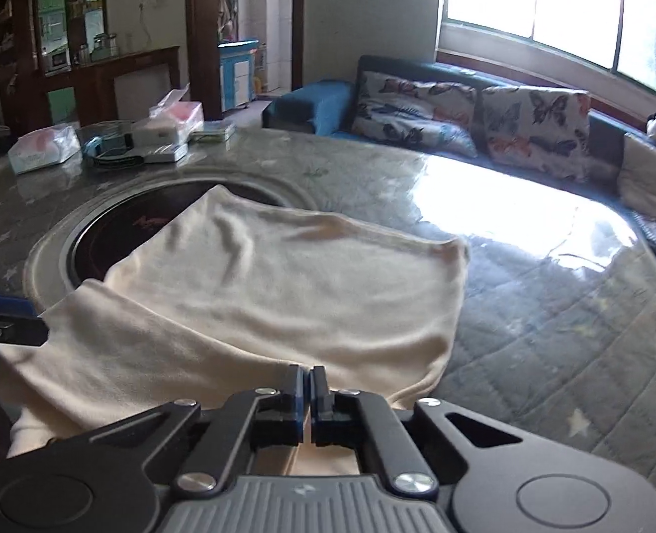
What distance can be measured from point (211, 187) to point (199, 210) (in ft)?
0.258

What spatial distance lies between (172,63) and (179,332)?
2724 mm

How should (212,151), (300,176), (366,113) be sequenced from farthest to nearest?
(366,113) > (212,151) > (300,176)

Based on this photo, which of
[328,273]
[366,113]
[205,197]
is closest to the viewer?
[328,273]

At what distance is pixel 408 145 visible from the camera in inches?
63.56

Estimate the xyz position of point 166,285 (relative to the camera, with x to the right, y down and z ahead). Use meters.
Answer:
(-0.134, 0.015, 0.285)

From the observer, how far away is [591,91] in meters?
1.959

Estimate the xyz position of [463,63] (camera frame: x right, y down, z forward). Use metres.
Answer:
(0.872, -1.285, 1.970)

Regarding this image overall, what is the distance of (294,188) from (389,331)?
248mm

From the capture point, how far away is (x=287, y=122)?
139.1 cm

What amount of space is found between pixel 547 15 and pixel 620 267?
8.987 ft

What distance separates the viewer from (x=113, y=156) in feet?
1.604

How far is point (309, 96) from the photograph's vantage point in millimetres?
1466

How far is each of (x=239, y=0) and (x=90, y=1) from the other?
5.949 ft

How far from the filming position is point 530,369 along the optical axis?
0.234 m

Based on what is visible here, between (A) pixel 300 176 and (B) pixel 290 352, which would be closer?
(B) pixel 290 352

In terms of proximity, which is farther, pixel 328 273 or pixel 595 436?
pixel 328 273

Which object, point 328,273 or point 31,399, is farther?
point 328,273

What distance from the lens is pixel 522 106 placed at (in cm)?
157.8

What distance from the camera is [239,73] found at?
10.400 feet

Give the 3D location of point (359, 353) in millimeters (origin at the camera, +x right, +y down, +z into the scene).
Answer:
(21, 56, 233)

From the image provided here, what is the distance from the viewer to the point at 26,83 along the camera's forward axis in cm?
278.5

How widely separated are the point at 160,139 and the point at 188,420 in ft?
1.836
